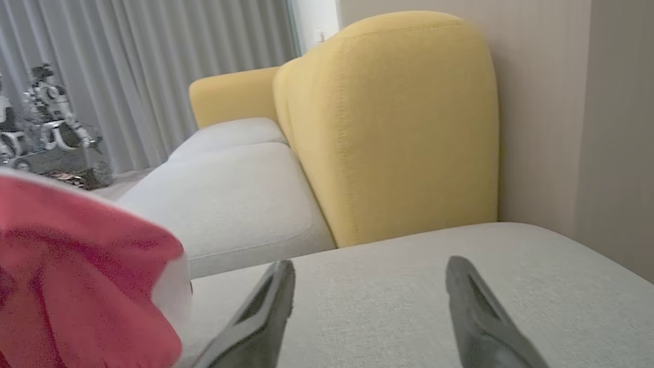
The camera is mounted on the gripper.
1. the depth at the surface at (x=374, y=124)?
62.2 centimetres
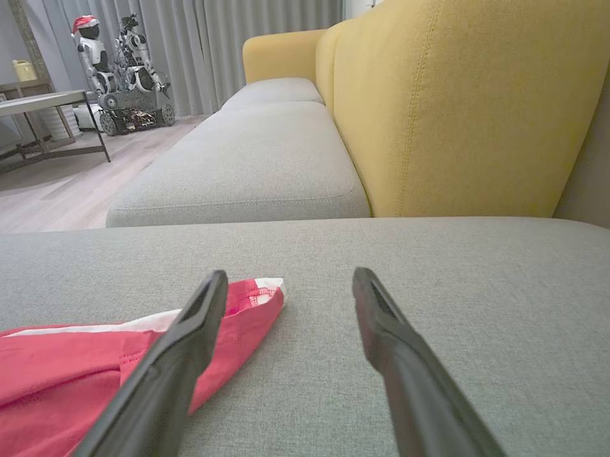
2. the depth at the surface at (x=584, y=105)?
48.8 centimetres
